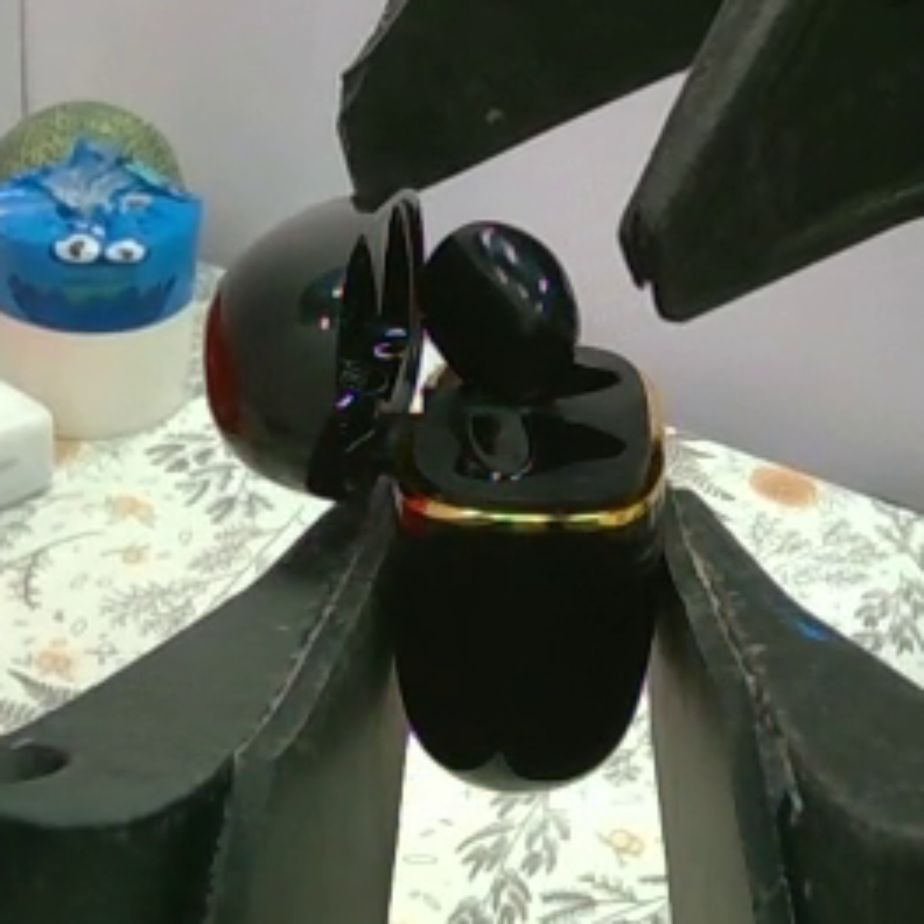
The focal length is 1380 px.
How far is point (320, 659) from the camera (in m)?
0.093
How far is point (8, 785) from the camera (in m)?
0.069
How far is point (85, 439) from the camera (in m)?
0.720
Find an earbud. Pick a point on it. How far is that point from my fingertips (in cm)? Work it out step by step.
Where the fingertips would meet: pixel (530, 511), depth ≈ 14.9 cm
Earbud: pixel (495, 288), depth ≈ 13.0 cm
Ahead = object depth - fingertip depth = 13.0 - 14.9 = -1.9 cm
Right of the fingertips ≈ -0.3 cm
Down from the fingertips ≈ -2.3 cm
Distance = √(ahead² + right² + down²) = √((-1.9)² + (-0.3)² + (-2.3)²) = 3.0 cm
